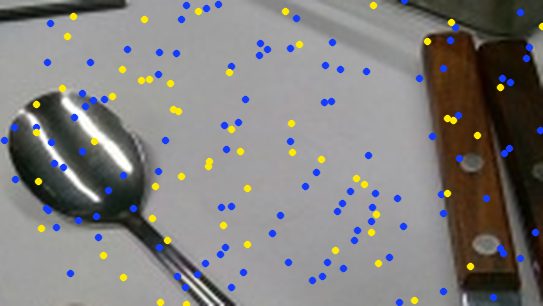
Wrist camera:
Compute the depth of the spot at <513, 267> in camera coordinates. 15.1 cm
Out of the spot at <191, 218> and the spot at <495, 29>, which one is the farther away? The spot at <495, 29>
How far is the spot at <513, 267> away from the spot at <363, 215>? 4.2 cm
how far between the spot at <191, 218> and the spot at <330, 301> 4.9 cm
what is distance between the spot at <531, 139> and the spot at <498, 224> 3.3 cm
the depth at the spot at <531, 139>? 18.0 cm
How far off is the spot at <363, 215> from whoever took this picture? 18.0 cm
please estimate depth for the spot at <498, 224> 16.0 cm
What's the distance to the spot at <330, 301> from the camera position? 16.0 cm
